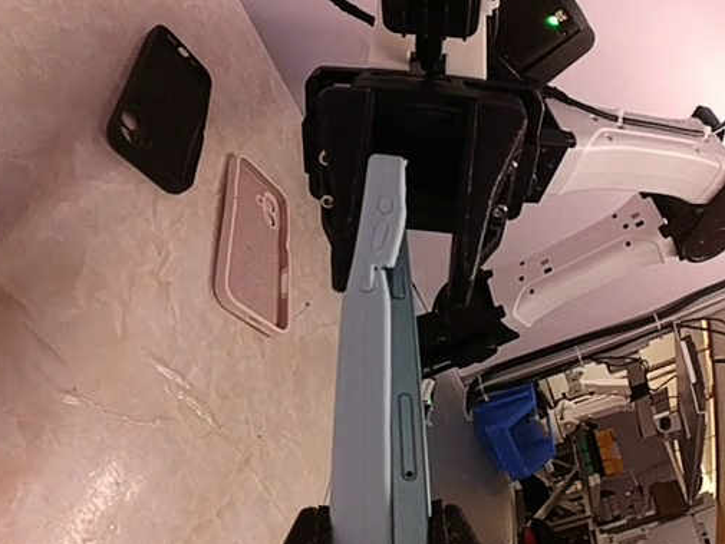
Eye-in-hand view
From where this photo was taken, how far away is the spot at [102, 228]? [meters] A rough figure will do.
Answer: Roughly 0.26 m.
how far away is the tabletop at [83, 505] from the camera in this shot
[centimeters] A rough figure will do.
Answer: Roughly 19 cm.
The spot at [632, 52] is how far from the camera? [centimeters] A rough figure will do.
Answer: Roughly 57 cm.
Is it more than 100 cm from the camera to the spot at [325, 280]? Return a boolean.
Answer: False
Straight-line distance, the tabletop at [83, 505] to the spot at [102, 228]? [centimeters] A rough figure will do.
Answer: Roughly 15 cm.
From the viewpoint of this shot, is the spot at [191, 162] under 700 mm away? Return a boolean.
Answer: True
